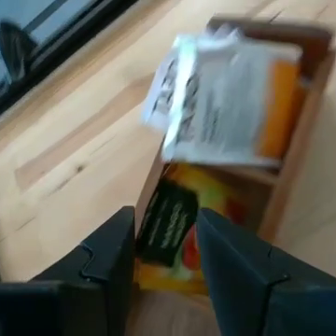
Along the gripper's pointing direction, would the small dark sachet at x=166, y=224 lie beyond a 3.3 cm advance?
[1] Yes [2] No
1
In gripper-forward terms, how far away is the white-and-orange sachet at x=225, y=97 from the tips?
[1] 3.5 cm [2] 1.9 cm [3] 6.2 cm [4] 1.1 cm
3
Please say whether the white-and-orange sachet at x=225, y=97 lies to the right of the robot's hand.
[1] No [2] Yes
2
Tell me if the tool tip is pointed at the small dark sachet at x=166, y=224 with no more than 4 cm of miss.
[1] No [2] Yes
2
